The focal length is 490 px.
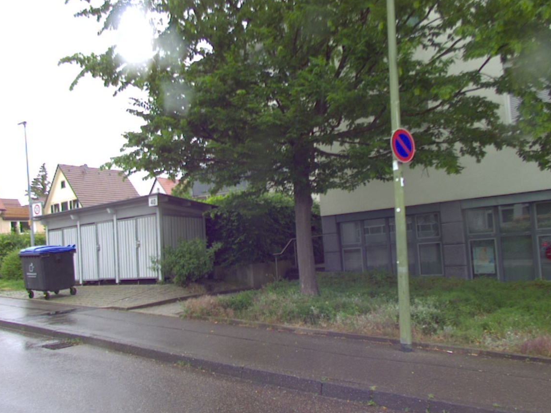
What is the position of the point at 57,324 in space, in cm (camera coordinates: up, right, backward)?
(-284, -543, -1141)

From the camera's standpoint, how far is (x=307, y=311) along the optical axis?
753cm

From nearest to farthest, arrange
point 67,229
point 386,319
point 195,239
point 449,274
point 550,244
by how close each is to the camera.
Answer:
point 386,319 → point 550,244 → point 449,274 → point 195,239 → point 67,229

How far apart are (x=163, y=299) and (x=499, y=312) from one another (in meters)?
6.51

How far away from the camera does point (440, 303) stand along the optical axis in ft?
24.8

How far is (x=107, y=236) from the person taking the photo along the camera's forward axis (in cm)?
1333

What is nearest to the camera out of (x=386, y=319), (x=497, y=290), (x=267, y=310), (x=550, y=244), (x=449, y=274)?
(x=386, y=319)

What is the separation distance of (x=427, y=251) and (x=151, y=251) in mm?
6951

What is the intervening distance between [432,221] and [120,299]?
7736mm

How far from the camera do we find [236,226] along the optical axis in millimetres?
13399

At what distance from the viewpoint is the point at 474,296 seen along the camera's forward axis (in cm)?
842

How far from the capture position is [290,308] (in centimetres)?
819

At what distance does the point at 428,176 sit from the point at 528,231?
240 centimetres

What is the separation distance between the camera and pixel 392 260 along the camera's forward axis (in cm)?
1271

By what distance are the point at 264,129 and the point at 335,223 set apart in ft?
19.2

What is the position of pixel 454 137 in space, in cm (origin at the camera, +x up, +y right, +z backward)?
(132, 351, -1023)

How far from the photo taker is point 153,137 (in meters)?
9.46

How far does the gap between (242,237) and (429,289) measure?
525 cm

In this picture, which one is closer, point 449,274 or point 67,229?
point 449,274

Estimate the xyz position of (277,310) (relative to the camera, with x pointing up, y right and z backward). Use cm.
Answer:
(-166, 2, -795)

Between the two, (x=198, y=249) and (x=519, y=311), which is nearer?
(x=519, y=311)

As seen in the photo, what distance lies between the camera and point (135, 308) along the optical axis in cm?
958

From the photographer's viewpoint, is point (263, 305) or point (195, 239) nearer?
point (263, 305)
